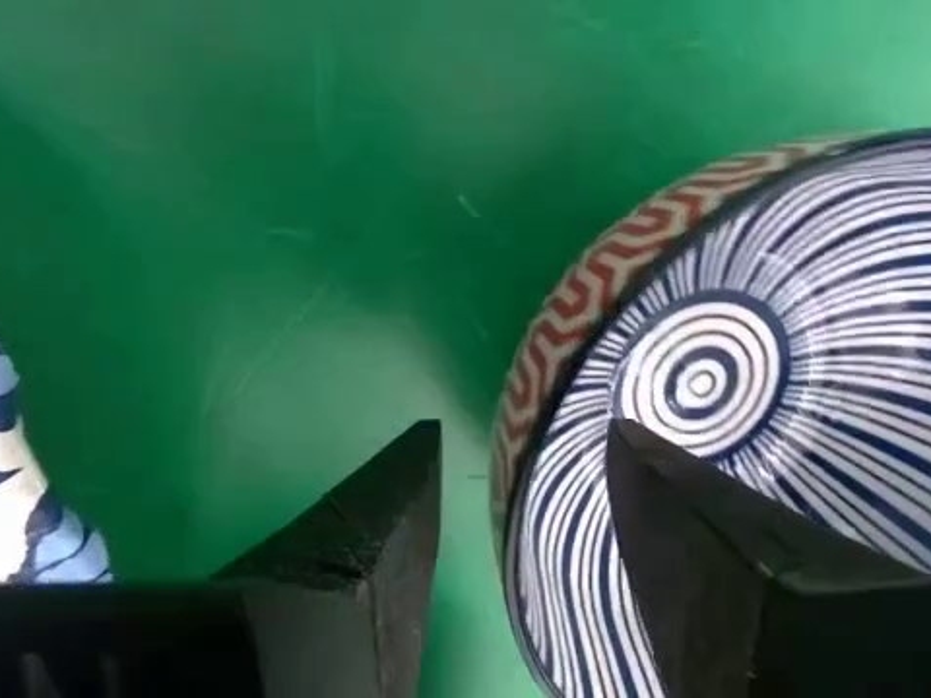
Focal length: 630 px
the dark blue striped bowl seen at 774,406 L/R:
Right.
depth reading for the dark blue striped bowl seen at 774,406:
12.7 cm.
